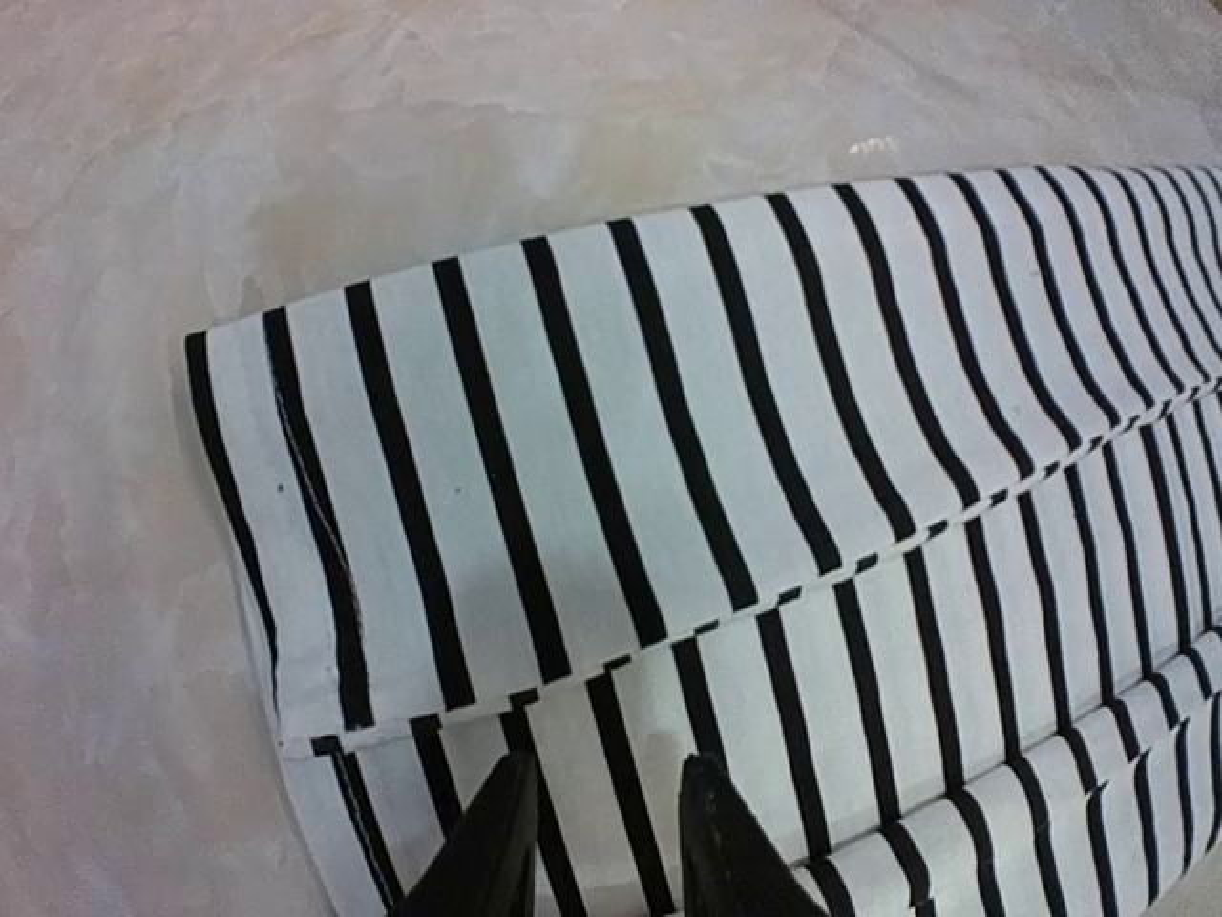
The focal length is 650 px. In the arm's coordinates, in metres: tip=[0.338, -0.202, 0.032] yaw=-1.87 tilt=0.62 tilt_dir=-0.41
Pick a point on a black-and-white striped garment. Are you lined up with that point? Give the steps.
Black-and-white striped garment: pixel (821, 488)
Spot straight below the gripper: (596, 737)
Error right in the picture: about 0.048 m
Error up in the picture: about 0.051 m
Picture right, in the arm's axes = (cos(yaw), sin(yaw)) = (cos(-1.87), sin(-1.87)) = (-0.295, -0.956)
Picture up, in the arm's axes = (-sin(yaw), cos(yaw)) = (0.956, -0.295)
Move = error right * picture right + error up * picture up = 0.048 * (-0.295, -0.956) + 0.051 * (0.956, -0.295) = (0.035, -0.061) m
Goal = tip + move = (0.338, -0.202) + (0.035, -0.061) = (0.373, -0.263) m
Length of the move = sqrt(0.035^2 + (-0.061)^2) = 0.070 m
Lined up (within 0.02 m)? 0.070 >= 0.02, so no
